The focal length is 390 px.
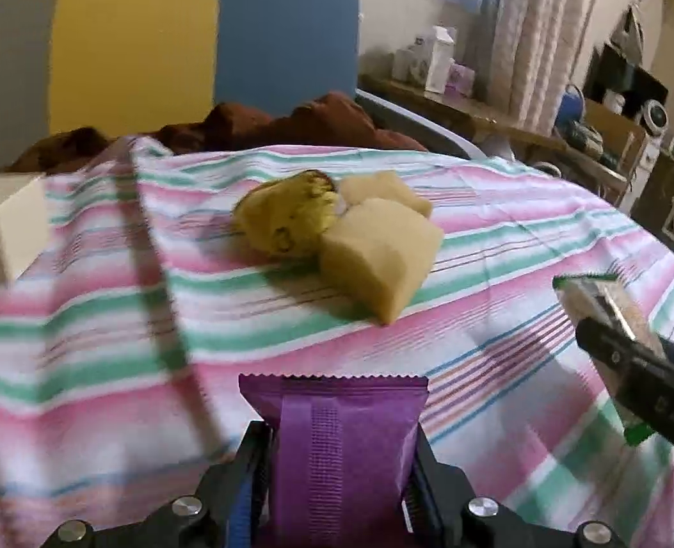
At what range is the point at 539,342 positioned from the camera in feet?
0.736

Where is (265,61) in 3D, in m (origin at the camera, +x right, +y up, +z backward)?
(-0.162, 0.503, -0.817)

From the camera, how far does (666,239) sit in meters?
1.860

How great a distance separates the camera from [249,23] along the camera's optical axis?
2.495 ft

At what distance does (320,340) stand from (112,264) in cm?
13.0

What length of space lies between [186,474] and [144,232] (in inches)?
6.60

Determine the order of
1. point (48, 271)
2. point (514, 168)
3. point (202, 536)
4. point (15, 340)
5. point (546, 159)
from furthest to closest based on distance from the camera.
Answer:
point (546, 159)
point (514, 168)
point (48, 271)
point (15, 340)
point (202, 536)

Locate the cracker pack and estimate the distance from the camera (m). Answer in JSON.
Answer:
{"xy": [615, 309], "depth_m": 0.187}

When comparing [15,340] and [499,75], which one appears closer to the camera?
[15,340]

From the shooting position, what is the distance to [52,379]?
0.136m

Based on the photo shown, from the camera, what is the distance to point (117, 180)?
0.293m

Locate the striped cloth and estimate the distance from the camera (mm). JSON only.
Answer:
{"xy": [55, 392], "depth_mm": 131}

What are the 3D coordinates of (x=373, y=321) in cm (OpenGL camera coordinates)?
(2.0, -2.5, -20.9)

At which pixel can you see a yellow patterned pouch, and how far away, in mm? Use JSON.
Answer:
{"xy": [288, 219], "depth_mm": 220}

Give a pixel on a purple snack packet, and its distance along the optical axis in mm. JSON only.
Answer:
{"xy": [337, 456], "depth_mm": 86}

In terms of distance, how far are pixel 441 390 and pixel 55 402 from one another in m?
0.176

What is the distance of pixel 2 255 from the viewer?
164 mm

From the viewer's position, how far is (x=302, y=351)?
0.180 m

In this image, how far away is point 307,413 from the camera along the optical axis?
0.298 ft

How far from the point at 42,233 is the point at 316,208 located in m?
0.178

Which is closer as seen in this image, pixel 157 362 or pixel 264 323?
pixel 157 362
